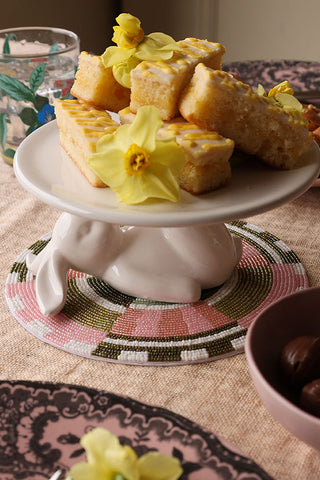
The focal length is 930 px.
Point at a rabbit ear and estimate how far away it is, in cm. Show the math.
Location: (52, 283)
Endpoints: (49, 314), (55, 249)
Apparent size = √((55 - 49)² + (314 - 249)²) = 65 px
Physical size ≈ 6.5 cm
Distance = focal length × physical size / apparent size = 930 × 6.5 / 65 = 93.0 cm
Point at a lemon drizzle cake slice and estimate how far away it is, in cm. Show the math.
Location: (244, 117)
Endpoints: (188, 84), (302, 151)
Apparent size = √((302 - 188)² + (151 - 84)²) = 132 px
Physical size ≈ 12.1 cm
Distance = focal length × physical size / apparent size = 930 × 12.1 / 132 = 85.2 cm
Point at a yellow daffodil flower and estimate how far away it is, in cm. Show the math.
Location: (139, 160)
Endpoints: (116, 130), (172, 201)
Apparent size = √((172 - 116)² + (201 - 130)²) = 90 px
Physical size ≈ 7.8 cm
Distance = focal length × physical size / apparent size = 930 × 7.8 / 90 = 80.6 cm
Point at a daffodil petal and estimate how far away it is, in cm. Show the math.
Location: (146, 127)
Endpoints: (142, 147), (150, 105)
Apparent size = √((150 - 142)² + (147 - 105)²) = 43 px
Physical size ≈ 3.7 cm
Distance = focal length × physical size / apparent size = 930 × 3.7 / 43 = 80.0 cm
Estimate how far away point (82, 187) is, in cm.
84.2
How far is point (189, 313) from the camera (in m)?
0.93
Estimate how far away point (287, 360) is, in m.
0.78
